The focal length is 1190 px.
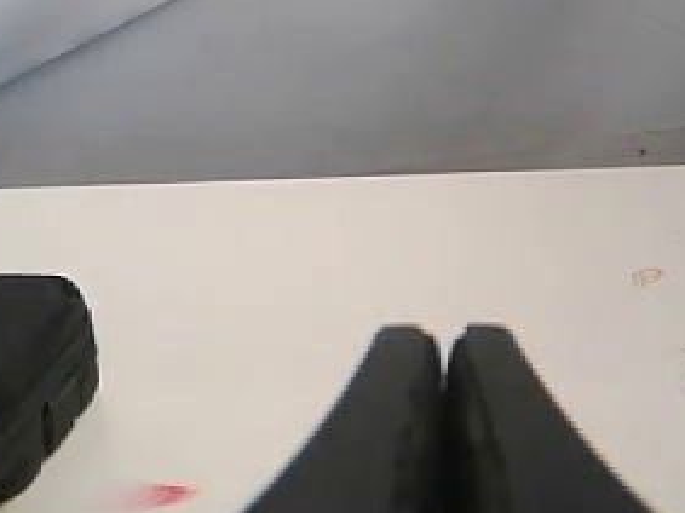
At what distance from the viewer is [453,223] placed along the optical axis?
64.6 cm

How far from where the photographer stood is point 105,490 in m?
0.483

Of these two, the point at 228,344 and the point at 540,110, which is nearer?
the point at 228,344

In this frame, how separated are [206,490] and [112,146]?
59.7cm

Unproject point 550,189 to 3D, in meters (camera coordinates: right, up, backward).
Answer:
(0.118, 0.037, -0.671)

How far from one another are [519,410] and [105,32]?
90.7cm

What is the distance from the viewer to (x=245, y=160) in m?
1.018

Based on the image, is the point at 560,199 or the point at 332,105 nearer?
the point at 560,199

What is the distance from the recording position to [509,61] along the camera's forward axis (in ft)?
3.088

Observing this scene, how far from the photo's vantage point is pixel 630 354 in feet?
1.725

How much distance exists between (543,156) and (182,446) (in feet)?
1.828

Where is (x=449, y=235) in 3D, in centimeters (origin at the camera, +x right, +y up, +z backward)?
(5.7, 1.1, -63.6)

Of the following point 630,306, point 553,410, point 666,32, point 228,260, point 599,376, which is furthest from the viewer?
point 666,32

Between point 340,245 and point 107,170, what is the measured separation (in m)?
0.454

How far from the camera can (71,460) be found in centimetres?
50.0

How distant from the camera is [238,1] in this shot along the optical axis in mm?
942

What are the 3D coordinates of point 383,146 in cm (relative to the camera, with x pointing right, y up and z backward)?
(3.4, 9.2, -99.5)

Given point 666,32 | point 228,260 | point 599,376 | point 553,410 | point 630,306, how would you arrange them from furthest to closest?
1. point 666,32
2. point 228,260
3. point 630,306
4. point 599,376
5. point 553,410

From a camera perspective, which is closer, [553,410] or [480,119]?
[553,410]

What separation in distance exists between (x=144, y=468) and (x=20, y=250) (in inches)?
8.65

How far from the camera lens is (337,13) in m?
0.937

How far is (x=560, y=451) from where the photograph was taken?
91 mm

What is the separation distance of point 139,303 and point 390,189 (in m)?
0.165
